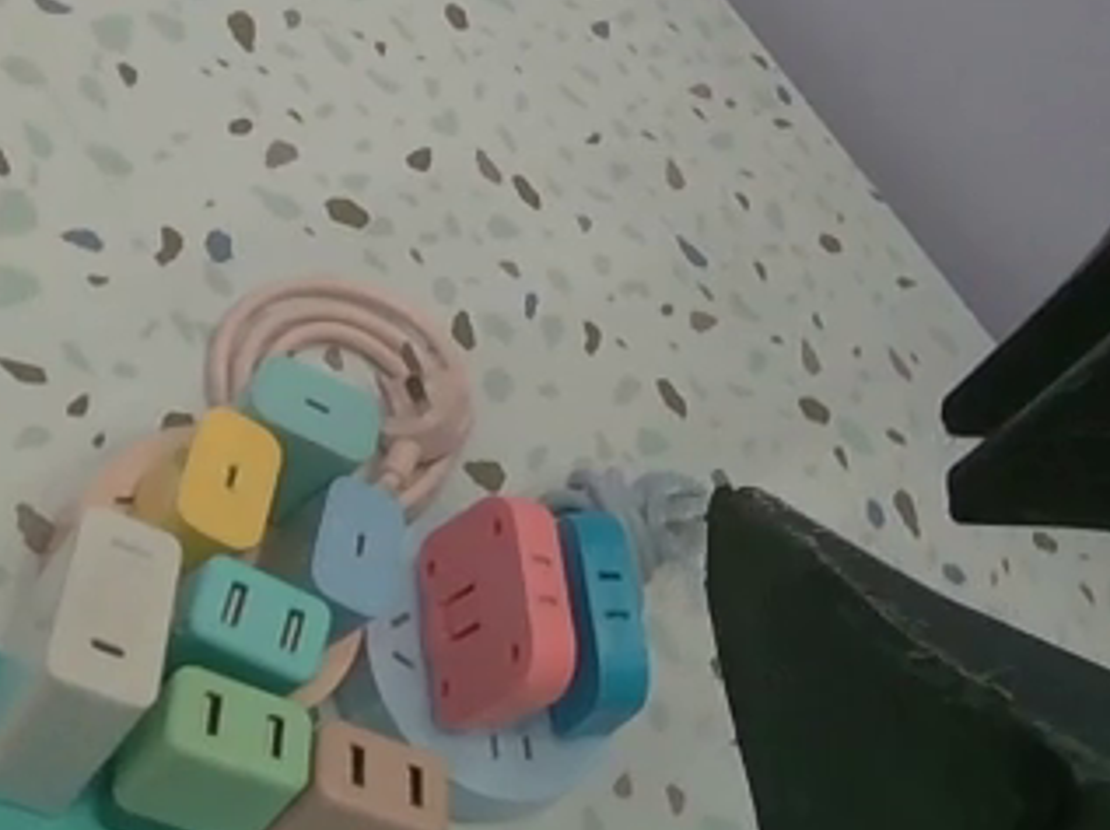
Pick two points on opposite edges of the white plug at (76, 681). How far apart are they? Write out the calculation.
Real size ≈ 7.5 cm
Opposite edges: (23, 805), (145, 526)
Size in pixels = √((145 − 23)² + (805 − 526)²) = 305 px
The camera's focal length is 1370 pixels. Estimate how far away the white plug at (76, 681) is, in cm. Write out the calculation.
Depth = focal length × real size ÷ size in pixels = 1370 × 7.5 ÷ 305 = 33.7 cm
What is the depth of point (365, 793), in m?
0.348
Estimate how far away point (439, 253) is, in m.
0.602
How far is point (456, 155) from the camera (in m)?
0.647
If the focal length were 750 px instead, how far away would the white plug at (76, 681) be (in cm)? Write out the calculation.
Depth = focal length × real size ÷ size in pixels = 750 × 7.5 ÷ 305 = 18.4 cm
